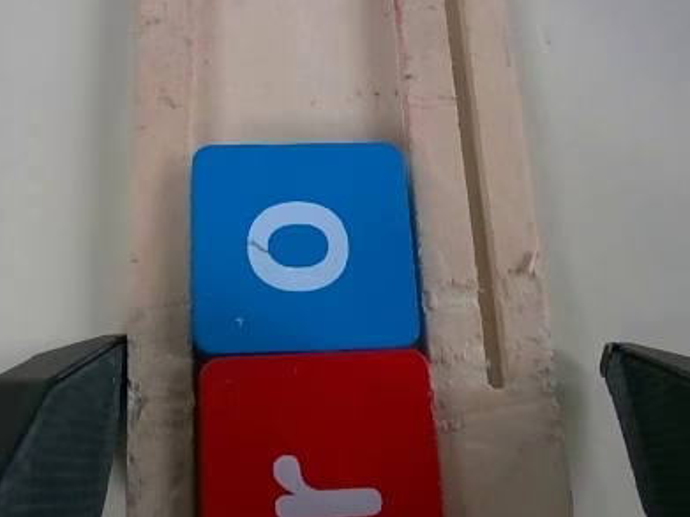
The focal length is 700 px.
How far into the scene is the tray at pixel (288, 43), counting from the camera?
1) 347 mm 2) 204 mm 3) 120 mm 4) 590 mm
3) 120 mm
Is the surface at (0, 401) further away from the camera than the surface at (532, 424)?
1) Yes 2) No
2) No
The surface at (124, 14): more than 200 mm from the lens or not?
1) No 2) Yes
1) No
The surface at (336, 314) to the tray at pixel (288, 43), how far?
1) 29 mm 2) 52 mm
2) 52 mm
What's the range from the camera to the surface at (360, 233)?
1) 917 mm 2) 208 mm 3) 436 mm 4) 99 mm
4) 99 mm
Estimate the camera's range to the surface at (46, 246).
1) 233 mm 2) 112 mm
2) 112 mm
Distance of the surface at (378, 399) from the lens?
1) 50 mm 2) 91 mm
2) 91 mm
